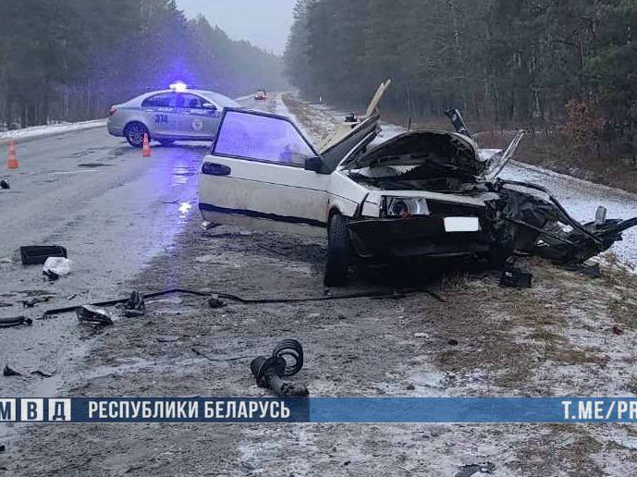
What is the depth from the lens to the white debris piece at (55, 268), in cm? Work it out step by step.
Edges: (42, 268), (71, 268)
Actual size across the line of sight: about 30.3 cm
Apparent size = 71 - 42 = 29 px
Focal length: about 750 px
Distance = focal length * actual size / apparent size = 750 * 30.3 / 29 = 783.6 cm
